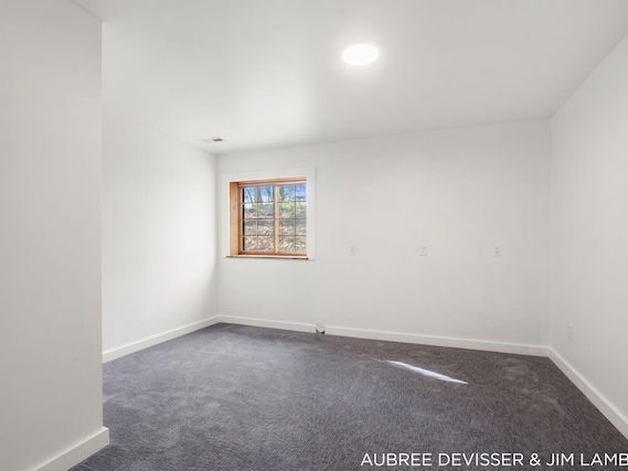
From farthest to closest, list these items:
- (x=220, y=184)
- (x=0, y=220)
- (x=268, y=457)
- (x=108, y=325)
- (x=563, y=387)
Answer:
(x=220, y=184) > (x=108, y=325) > (x=563, y=387) > (x=268, y=457) > (x=0, y=220)

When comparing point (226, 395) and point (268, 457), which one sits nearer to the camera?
point (268, 457)

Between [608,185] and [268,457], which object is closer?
[268,457]

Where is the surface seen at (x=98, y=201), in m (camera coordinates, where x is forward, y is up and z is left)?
(1.92, 0.19, 1.19)

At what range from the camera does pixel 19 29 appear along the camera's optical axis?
1.57m

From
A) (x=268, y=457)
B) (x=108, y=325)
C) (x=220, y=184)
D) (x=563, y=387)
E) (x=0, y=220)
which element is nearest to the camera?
(x=0, y=220)

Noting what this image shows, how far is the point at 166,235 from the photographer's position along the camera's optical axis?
4.01 m

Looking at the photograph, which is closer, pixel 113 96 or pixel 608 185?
pixel 608 185

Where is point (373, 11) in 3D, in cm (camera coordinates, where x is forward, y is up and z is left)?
(179, 116, -31)

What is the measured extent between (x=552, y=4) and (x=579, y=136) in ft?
4.42

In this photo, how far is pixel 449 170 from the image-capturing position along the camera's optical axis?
3.72m

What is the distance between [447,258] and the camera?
3.71 metres

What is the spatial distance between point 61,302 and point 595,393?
10.9 ft

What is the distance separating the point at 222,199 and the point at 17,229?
3.27 meters

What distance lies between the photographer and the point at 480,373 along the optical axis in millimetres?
2944

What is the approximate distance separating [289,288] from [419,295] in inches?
63.1

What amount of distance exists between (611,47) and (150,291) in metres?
4.37

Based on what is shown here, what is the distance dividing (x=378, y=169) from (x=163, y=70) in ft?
7.96

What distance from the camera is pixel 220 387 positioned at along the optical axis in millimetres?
2692

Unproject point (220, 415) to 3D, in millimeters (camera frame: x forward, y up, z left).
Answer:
(2265, -1177, 612)

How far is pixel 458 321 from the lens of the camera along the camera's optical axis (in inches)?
144

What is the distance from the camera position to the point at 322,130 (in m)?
3.78

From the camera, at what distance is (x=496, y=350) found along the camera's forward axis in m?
3.52
